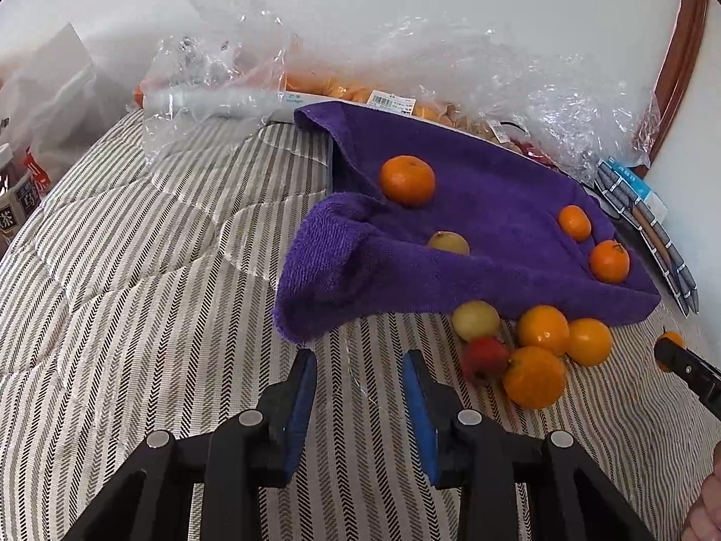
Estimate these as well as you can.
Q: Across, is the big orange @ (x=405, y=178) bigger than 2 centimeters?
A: Yes
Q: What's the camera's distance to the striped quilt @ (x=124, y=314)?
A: 12.2 centimeters.
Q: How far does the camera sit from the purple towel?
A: 13.5 centimeters.
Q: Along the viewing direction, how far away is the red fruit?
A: Roughly 13.6 centimeters from the viewpoint.
